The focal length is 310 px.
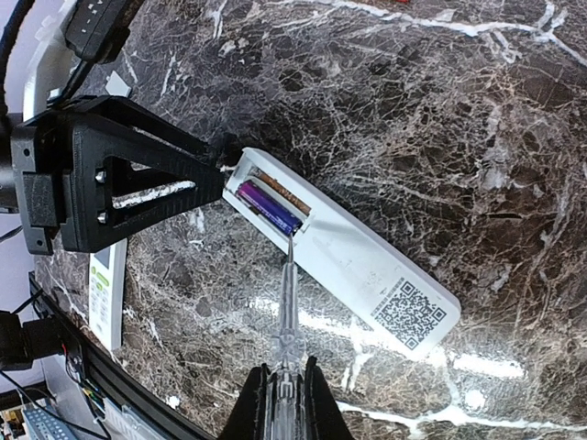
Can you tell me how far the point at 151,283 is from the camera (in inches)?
10.36

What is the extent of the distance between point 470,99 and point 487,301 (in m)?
0.103

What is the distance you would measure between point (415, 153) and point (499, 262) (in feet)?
0.232

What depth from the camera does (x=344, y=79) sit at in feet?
0.554

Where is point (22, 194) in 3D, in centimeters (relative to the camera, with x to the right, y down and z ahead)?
(-11.8, -1.2, 10.7)

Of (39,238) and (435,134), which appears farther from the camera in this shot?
(435,134)

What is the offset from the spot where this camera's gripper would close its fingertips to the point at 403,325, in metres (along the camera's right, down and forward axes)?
(0.056, -0.002, 0.042)

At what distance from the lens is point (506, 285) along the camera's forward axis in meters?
0.128

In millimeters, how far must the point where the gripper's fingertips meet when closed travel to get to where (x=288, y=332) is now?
16

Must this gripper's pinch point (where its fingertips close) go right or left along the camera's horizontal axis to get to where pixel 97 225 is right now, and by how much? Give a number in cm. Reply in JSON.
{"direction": "left", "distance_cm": 9.1}

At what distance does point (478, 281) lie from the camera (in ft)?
0.445

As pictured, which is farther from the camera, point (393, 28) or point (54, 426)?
point (54, 426)

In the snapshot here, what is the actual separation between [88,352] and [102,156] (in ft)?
1.229

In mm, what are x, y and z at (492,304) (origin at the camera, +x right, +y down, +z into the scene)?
(106, 43, 131)

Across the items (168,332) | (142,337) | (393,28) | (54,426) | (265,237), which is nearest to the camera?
(393,28)

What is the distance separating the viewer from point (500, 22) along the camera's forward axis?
0.393 ft

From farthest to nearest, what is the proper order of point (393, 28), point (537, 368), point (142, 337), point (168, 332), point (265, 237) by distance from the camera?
point (142, 337) → point (168, 332) → point (265, 237) → point (393, 28) → point (537, 368)

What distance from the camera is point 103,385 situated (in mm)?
343

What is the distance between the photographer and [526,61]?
0.379 feet

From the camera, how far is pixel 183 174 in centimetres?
14.9

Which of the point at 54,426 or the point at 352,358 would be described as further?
the point at 54,426

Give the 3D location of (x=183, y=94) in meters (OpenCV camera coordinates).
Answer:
(-0.083, -0.104, 0.237)

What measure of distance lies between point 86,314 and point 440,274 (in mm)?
409

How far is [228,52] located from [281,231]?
0.145 metres

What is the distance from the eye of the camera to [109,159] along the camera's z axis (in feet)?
0.420

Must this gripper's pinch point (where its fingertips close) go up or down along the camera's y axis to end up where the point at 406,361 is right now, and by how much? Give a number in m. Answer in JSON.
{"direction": "down", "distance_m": 0.027}

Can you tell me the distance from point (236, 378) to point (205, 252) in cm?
9.9
